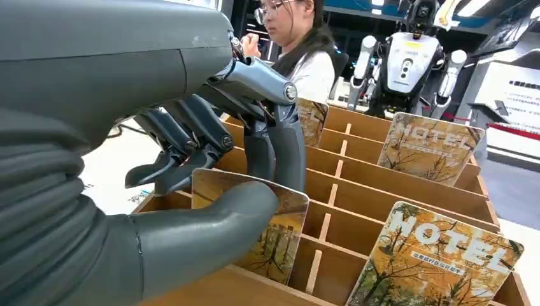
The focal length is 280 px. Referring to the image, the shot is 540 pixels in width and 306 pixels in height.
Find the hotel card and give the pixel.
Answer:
(270, 233)

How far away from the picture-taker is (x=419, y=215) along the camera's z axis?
9.1 centimetres
